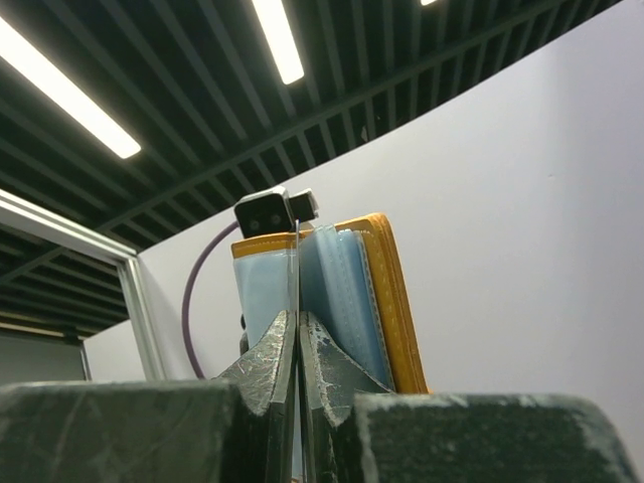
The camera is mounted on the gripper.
Operator: camera to the surface at column 584, row 103 distance pls
[metres] Leave out the unit.
Robot: 0.746
Operator: camera to the surface at column 234, row 338 distance pls
[metres] Leave out the unit.
Robot: 0.760
Operator: camera to the surface at column 74, row 313 distance pls
[metres] Leave out the unit.
Robot: 3.622
Operator: camera to the surface at column 552, row 162 distance pls
[metres] Leave out the unit.
Robot: 0.730
Operator: camera to the surface at column 49, row 225 distance pls
[metres] Leave out the unit.
Robot: 0.654
Operator: camera to the surface at column 173, row 167 distance pls
[metres] Leave out the unit.
Robot: 2.724
